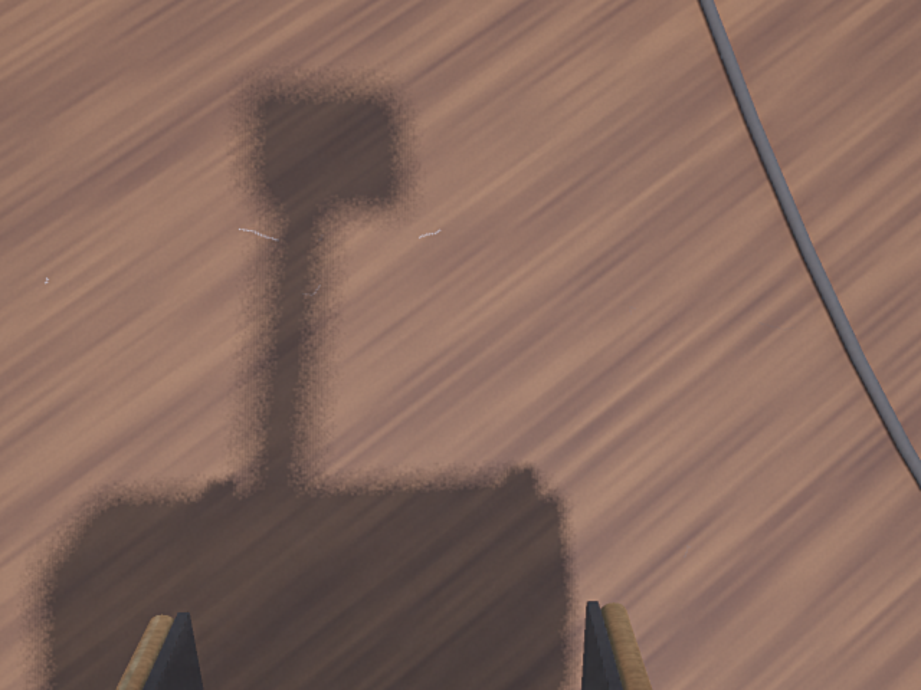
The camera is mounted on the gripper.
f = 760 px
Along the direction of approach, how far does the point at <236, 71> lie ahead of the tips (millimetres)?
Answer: Roughly 105 mm.
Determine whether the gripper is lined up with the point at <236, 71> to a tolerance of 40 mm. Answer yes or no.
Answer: No.
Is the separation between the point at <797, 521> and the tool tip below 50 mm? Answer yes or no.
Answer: No.
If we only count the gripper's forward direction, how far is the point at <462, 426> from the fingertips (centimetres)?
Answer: Roughly 6.4 cm.
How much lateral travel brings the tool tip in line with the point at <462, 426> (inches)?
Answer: Right by 0.5 in.
